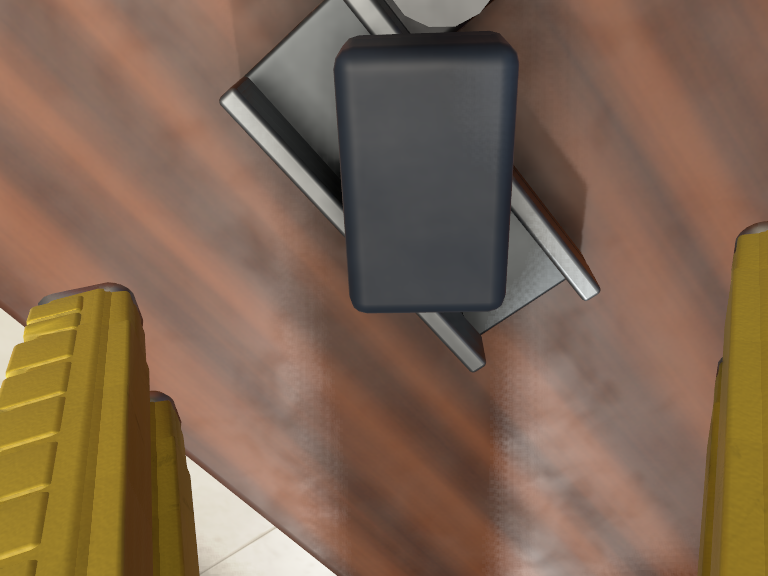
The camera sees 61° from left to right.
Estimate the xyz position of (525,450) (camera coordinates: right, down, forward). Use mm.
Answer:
(70, 80, 323)

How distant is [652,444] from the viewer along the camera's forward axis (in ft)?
1.044

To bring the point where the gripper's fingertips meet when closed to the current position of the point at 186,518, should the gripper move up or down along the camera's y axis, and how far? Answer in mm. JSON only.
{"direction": "down", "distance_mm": 34}

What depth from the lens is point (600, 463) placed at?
1.067 ft

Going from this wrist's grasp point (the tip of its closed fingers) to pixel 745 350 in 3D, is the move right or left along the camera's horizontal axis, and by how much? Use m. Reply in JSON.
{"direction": "right", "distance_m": 0.042}

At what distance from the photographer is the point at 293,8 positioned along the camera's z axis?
231mm

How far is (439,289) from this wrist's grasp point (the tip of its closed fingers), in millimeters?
66

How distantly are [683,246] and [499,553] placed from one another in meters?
0.194

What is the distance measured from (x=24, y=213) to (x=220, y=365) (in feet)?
0.342

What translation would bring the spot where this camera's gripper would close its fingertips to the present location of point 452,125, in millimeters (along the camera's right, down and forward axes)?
(10, -57, 39)

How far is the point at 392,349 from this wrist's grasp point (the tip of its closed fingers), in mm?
152

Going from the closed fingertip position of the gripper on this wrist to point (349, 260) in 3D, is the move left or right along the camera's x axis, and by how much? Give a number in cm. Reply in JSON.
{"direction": "left", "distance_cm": 2.1}

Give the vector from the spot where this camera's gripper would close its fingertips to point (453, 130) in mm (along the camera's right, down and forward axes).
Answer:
(10, -56, 40)

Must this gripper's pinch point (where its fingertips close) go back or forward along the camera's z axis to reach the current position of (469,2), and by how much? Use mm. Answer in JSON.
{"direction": "back", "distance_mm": 38}

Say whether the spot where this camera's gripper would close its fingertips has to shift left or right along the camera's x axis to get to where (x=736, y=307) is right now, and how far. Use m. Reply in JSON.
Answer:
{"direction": "right", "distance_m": 0.046}

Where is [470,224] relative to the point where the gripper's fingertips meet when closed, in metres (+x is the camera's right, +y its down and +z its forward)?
(0.017, -0.030, 0.053)

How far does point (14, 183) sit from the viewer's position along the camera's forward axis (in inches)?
10.44

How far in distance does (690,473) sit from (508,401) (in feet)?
0.338

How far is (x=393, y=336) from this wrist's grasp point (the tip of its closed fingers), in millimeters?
148

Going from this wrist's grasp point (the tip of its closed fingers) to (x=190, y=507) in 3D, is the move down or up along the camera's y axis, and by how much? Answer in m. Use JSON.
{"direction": "down", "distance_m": 0.034}
